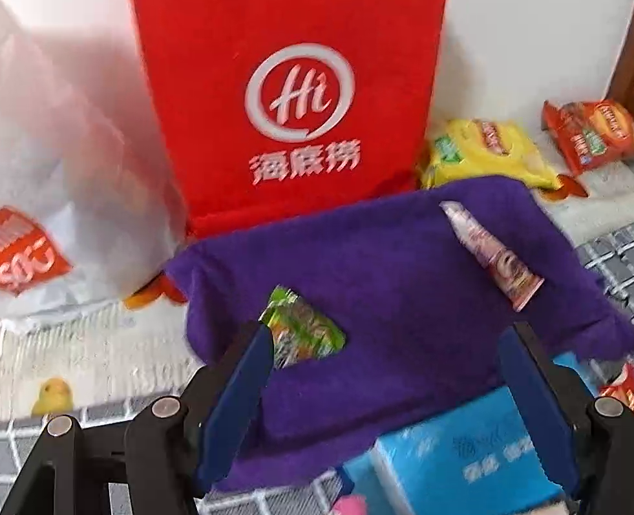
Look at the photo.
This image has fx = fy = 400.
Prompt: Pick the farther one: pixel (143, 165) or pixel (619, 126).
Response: Pixel (619, 126).

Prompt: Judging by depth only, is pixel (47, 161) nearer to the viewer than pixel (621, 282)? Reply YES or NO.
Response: YES.

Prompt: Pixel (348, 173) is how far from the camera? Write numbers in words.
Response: Fourteen inches.

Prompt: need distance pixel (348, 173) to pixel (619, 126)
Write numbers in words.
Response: Eighteen inches.

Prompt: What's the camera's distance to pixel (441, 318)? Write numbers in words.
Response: Thirteen inches.

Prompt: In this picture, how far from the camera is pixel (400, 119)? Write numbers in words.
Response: Thirteen inches.

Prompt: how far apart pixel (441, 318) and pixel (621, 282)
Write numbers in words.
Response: Eight inches.

